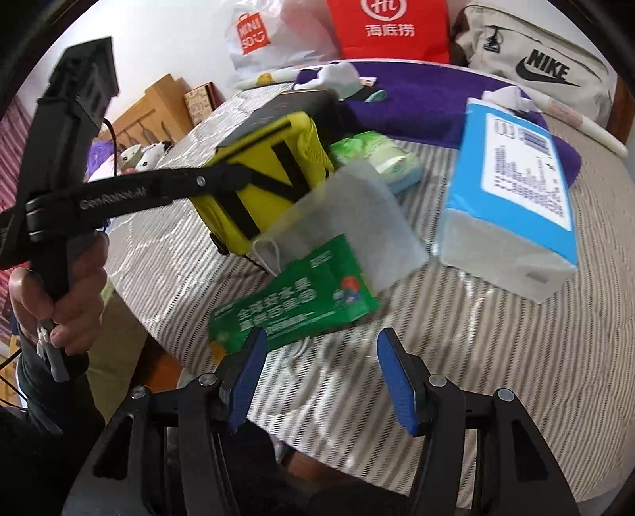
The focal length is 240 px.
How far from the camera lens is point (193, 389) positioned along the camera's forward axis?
6.8cm

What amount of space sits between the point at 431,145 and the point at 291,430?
28.7 centimetres

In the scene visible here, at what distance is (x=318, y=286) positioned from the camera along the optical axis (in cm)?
15.7

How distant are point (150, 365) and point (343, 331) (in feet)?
3.656

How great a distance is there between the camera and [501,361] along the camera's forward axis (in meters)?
0.116

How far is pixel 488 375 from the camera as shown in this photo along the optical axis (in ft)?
0.380

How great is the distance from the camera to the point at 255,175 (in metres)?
0.153

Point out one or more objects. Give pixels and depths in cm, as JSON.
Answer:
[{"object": "wooden cabinet", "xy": [159, 106], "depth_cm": 65.1}, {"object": "small patterned box", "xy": [200, 104], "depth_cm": 68.9}]

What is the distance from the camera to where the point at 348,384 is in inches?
5.38

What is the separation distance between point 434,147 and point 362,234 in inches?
5.84

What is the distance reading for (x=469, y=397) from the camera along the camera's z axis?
6.9cm

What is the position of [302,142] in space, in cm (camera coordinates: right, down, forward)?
(-1.4, -8.8, 15.2)

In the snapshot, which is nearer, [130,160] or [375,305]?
[375,305]

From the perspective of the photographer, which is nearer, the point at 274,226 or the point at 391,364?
the point at 391,364

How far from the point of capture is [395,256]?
0.164 meters

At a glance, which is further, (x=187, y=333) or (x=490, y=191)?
(x=187, y=333)

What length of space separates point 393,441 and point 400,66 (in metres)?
0.484

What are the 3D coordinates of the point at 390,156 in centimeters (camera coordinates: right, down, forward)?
(5.6, -9.3, 17.9)
